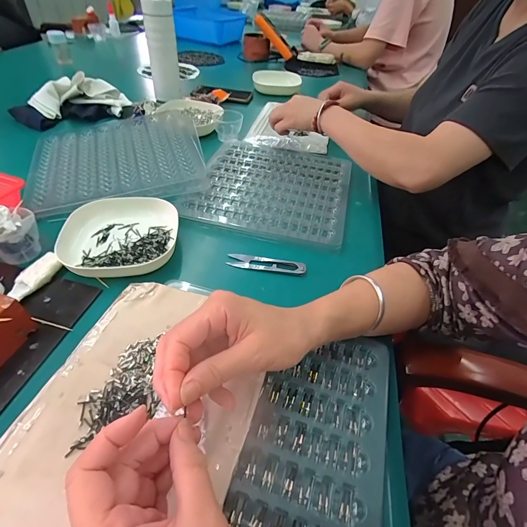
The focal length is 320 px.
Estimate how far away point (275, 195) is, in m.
0.542
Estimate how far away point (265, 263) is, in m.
0.412
